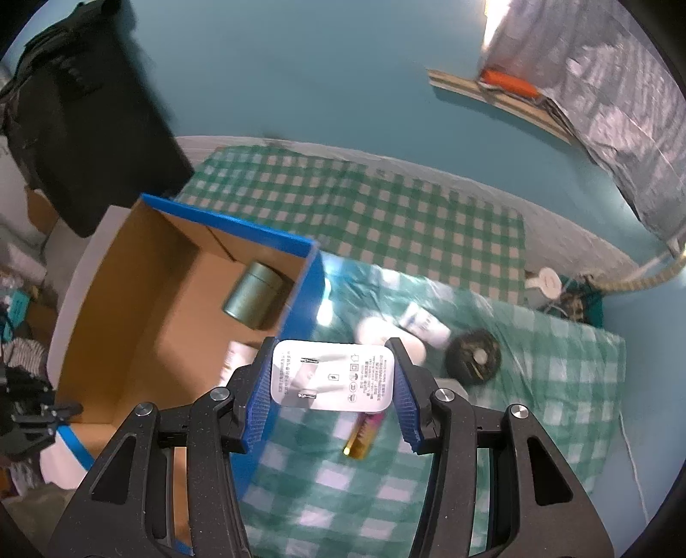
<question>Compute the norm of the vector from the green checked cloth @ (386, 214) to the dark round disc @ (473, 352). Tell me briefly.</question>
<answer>55.3cm or so.</answer>
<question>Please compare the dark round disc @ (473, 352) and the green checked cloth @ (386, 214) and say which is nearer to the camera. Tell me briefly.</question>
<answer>The dark round disc, it seems.</answer>
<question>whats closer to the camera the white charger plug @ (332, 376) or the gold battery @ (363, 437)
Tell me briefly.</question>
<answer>The closer one is the white charger plug.</answer>
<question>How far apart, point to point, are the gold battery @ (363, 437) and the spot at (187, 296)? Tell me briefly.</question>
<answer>Close to 26.5cm.</answer>
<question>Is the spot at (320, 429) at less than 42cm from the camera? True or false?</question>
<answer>true</answer>
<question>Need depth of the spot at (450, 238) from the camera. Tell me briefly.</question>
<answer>Close to 69.0cm.</answer>
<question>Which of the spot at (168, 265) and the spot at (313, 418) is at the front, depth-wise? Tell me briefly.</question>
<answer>The spot at (313, 418) is in front.</answer>
